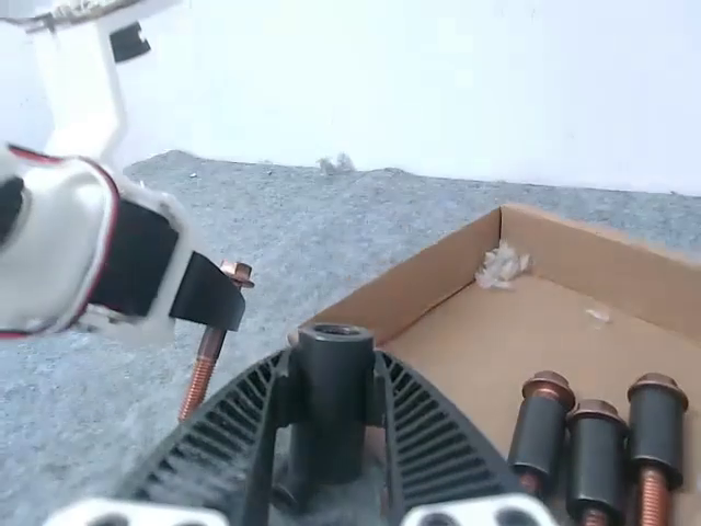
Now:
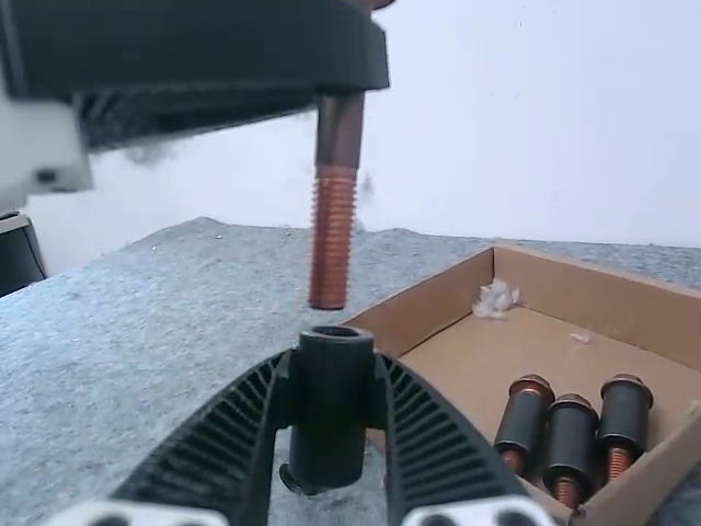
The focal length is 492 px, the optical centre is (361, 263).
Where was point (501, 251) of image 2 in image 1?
[509, 212]
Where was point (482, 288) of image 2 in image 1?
[487, 254]
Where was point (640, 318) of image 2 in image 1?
[670, 299]
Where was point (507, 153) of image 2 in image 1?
[517, 86]
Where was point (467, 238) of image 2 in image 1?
[467, 181]
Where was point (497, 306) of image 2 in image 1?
[503, 274]
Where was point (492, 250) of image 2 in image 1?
[499, 210]
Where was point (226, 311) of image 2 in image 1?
hidden
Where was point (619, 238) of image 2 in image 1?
[637, 185]
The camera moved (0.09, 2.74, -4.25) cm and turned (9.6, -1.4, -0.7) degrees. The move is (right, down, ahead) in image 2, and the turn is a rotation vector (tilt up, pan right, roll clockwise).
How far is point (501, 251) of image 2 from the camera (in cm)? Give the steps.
Same point in image 1: (509, 212)
Lens distortion: small
Corrected for the turn = (509, 212) rotated by (-9.6, 1.4, 0.7) degrees = (522, 296)
Parallax in y = 296 - 251 = 45 px
Pixels from centre = 296 - 263 = 33 px
Depth = (focal length * move down - pixels from centre * move ahead) / parallax = (492 * 2.74 - 33 * (-4.25)) / 45 = (1348.08 - (-140.25)) / 45 = 1488.33 / 45 = 33.1 cm
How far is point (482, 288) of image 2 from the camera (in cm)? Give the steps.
Same point in image 1: (487, 254)
Lens distortion: small
Corrected for the turn = (487, 254) rotated by (-9.6, 1.4, 0.7) degrees = (501, 339)
Parallax in y = 339 - 288 = 51 px
Pixels from centre = 339 - 263 = 76 px
Depth = (focal length * move down - pixels from centre * move ahead) / parallax = (492 * 2.74 - 76 * (-4.25)) / 51 = (1348.08 - (-323)) / 51 = 1671.08 / 51 = 32.8 cm
